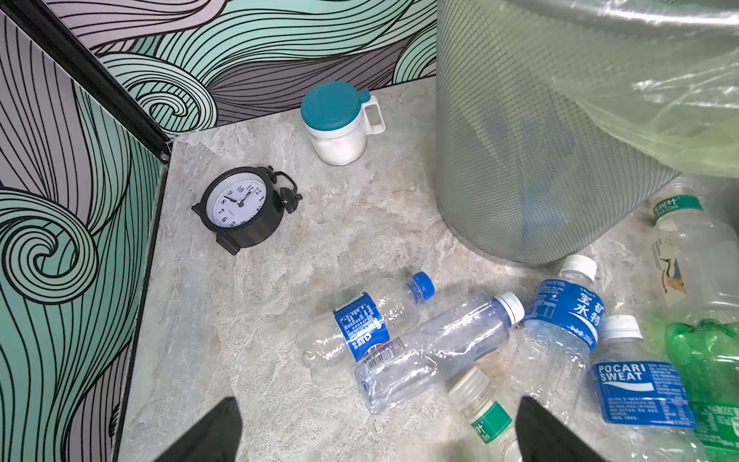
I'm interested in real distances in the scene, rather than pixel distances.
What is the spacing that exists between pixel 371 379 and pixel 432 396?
8.0cm

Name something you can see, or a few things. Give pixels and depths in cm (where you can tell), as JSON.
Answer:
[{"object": "black alarm clock", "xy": [242, 202], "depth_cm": 43.5}, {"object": "clear bottles", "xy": [438, 346]}]

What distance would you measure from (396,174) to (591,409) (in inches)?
13.51

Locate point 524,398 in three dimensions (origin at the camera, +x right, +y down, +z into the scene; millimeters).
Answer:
(48, 48, 91)

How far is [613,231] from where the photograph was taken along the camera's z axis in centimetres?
36.7

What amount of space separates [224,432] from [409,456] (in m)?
0.278

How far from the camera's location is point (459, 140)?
271 millimetres

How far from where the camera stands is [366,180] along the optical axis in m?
0.455

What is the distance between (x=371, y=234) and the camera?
41.3 centimetres

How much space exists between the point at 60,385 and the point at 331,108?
0.439 m

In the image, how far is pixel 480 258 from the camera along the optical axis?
1.245ft

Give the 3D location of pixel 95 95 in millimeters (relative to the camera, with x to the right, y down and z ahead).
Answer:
(-414, -192, 471)

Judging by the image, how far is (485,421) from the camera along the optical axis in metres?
0.262

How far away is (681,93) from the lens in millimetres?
130

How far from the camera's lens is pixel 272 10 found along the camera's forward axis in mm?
448

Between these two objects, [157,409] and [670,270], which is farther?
[157,409]

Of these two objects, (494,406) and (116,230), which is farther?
(116,230)

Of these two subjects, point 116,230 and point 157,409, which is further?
point 116,230
